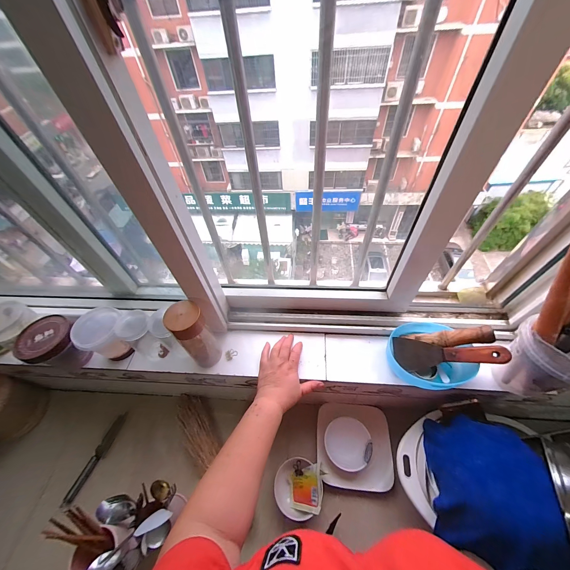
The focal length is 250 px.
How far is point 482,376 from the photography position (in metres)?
0.53

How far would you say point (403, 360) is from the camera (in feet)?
1.74

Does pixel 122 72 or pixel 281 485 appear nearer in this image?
pixel 122 72

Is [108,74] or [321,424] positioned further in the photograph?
[321,424]

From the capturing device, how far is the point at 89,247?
0.48m

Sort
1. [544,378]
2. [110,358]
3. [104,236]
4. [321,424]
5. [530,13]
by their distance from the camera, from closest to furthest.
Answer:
[530,13] → [544,378] → [104,236] → [110,358] → [321,424]

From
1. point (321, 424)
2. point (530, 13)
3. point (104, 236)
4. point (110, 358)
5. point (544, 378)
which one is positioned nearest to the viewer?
point (530, 13)

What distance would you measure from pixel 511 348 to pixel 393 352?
0.20 meters

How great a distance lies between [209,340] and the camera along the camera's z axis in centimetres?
52.1

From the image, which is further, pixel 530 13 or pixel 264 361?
pixel 264 361

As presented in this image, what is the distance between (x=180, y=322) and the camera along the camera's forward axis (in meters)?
0.44

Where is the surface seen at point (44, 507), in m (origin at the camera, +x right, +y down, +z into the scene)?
(-0.588, 0.543, 0.612)

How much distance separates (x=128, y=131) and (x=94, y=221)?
30.3 cm

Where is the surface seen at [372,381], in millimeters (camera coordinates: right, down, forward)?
(184, 204, 528)

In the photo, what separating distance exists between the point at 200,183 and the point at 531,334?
643mm

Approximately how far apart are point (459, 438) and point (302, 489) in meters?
0.35

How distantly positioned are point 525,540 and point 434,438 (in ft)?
0.52

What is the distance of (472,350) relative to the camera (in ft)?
1.57

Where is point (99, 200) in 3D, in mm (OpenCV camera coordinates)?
(-377, -171, 508)

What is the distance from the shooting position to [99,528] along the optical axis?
450mm

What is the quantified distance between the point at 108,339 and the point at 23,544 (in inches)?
21.62

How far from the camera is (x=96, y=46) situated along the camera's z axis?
0.21m

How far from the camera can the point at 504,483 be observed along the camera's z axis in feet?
1.31
